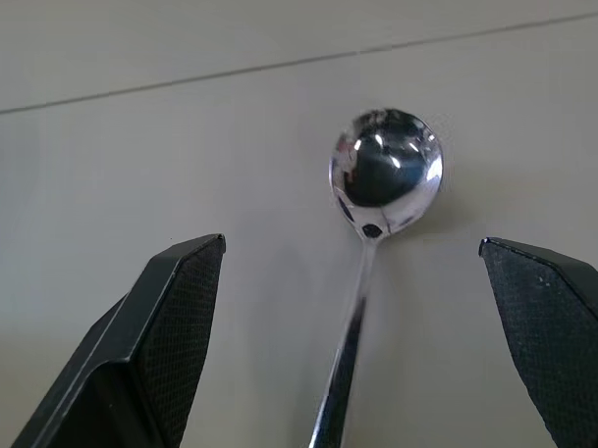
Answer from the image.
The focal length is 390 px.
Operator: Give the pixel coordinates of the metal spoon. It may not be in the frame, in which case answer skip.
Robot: (x=385, y=174)
